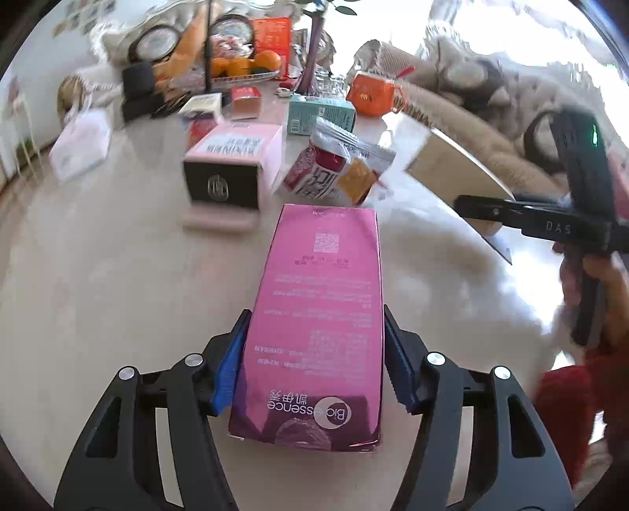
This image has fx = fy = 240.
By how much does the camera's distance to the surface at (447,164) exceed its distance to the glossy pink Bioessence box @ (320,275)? About 5.8 cm.
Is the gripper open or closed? The gripper is open, with its jaws set apart on either side of a box.
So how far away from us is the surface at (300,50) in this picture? About 98.4 cm.
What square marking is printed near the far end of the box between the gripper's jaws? A QR code is printed there.
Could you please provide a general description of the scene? A black gripper is positioned over a glossy, light-coloured tabletop on which several small packages and a plate of orange fruit are arranged. Ornate, tufted seating stands in the background. At the right, a person's hand holds a black device.
